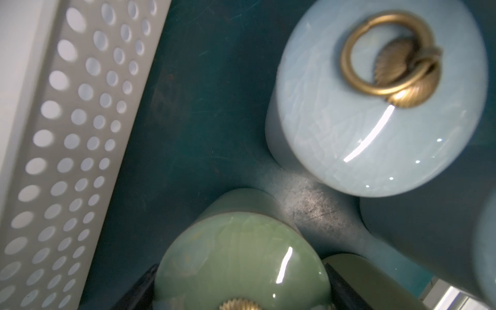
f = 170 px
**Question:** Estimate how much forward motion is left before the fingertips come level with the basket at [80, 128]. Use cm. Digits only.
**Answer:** 3

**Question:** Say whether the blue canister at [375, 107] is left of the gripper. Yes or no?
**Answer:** No.

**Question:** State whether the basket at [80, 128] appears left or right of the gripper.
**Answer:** left

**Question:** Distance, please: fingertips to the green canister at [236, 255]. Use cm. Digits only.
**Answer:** 3

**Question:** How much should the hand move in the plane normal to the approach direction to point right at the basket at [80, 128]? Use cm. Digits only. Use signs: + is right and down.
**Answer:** -9, -6

